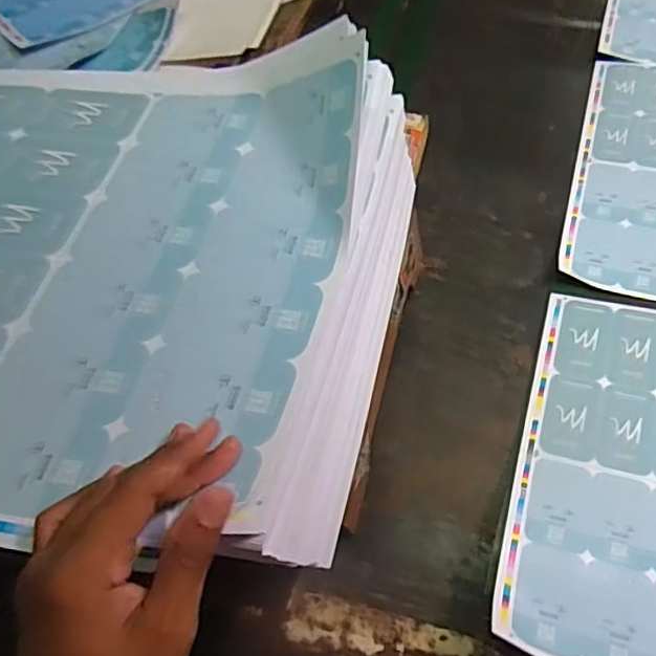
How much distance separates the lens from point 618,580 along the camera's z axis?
0.48 m

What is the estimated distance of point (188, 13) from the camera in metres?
0.87

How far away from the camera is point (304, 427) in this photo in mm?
388

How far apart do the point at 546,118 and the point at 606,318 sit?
0.31 m

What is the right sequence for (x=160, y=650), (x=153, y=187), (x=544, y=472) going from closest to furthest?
(x=160, y=650) → (x=153, y=187) → (x=544, y=472)

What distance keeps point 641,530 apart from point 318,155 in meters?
0.42

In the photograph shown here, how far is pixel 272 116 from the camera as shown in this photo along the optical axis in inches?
18.92

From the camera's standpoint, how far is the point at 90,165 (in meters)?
0.51

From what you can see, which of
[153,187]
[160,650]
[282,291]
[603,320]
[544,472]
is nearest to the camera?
[160,650]

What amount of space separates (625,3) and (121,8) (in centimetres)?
72.6

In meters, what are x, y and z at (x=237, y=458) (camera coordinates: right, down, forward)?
(-0.044, 0.069, 0.342)

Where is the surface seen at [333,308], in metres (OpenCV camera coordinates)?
(0.007, -0.012, 0.413)

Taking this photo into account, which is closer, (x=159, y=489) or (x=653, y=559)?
(x=159, y=489)

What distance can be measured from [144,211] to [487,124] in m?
0.51

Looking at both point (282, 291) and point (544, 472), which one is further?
point (544, 472)

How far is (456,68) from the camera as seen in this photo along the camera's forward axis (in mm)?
860

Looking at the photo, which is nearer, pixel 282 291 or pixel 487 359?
pixel 282 291

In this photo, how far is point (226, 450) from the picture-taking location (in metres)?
0.34

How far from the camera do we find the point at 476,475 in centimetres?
60.0

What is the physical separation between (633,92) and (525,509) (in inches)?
23.91

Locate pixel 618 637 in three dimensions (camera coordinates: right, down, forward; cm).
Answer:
(22.0, 23.5, 44.2)

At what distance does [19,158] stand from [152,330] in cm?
20.8

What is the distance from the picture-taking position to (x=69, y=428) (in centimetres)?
39.5
